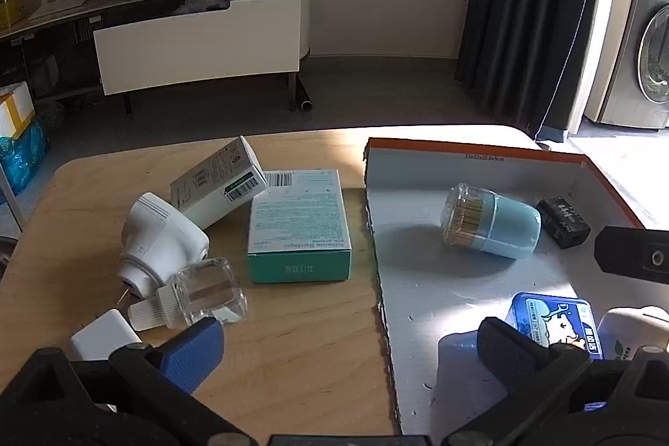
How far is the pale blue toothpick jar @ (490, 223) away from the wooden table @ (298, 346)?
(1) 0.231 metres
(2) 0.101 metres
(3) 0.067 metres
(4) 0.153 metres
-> 4
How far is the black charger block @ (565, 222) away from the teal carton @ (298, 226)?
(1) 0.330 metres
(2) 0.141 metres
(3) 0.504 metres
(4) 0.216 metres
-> 4
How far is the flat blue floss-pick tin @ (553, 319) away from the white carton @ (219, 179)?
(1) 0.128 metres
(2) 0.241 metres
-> 2
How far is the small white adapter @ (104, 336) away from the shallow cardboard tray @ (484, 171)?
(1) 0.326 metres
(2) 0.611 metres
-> 1
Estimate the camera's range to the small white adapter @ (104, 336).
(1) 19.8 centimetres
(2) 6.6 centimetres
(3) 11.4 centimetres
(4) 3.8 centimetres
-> 1
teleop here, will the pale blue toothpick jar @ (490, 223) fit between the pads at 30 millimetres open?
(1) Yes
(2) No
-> 2
